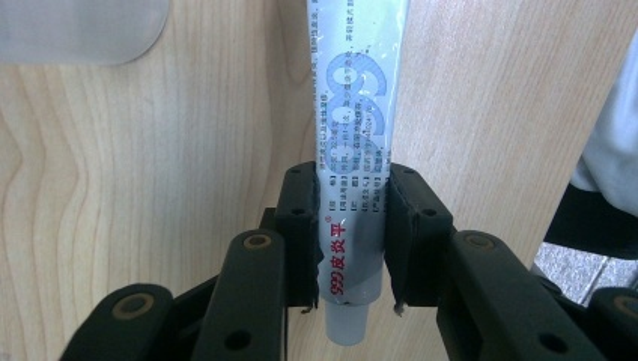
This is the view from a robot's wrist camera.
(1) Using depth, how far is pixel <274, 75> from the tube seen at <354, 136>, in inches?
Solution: The straight-line distance between pixel <274, 75> and the tube seen at <354, 136> is 2.6 inches.
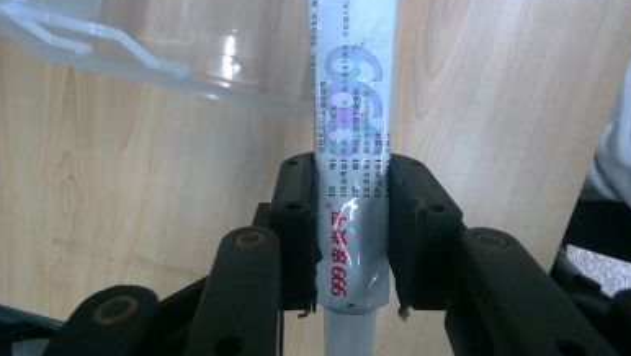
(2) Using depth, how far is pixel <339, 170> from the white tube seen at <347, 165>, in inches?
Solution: The straight-line distance between pixel <339, 170> and the white tube seen at <347, 165> is 0.1 inches.
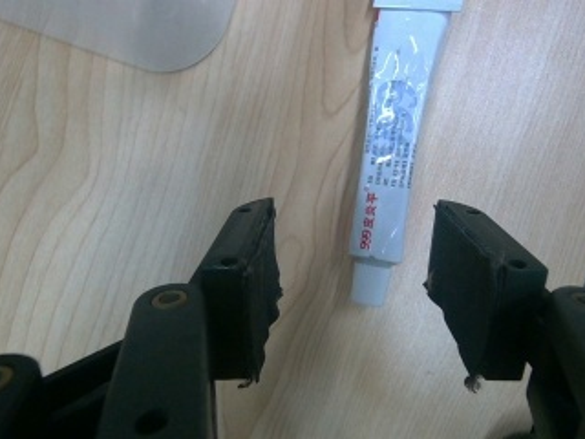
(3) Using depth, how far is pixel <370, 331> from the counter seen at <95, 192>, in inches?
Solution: The straight-line distance between pixel <370, 331> and the counter seen at <95, 192> is 5.3 inches.
